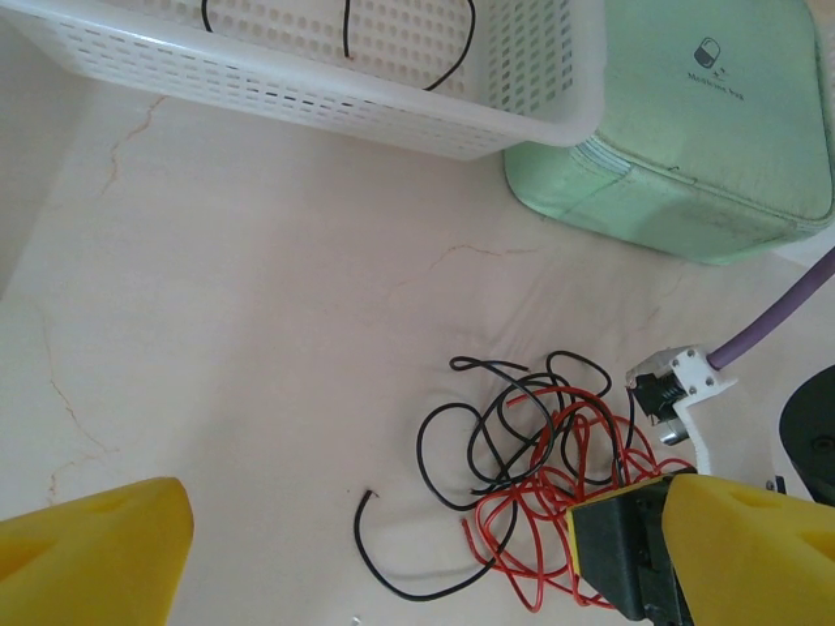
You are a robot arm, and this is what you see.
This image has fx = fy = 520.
Operator: Does reaching the mint-green case at (x=706, y=163) mean moving the hand left or right? Reply in plain English.
Robot: For alignment with the mint-green case at (x=706, y=163), the direction of travel is right.
Operator: What's the left-right and up-down distance between where the gripper is pointing and the white basket at (x=529, y=81)? (in centimeters) Reply in plain English.
Robot: The horizontal and vertical correction to target the white basket at (x=529, y=81) is 7.2 centimetres to the right and 6.3 centimetres up.
Operator: Based on the hand-eye camera, up or down to aim at the mint-green case at (x=706, y=163)? Reply in plain English.
Robot: In this camera frame, the fingers aim at the mint-green case at (x=706, y=163) once they move up.
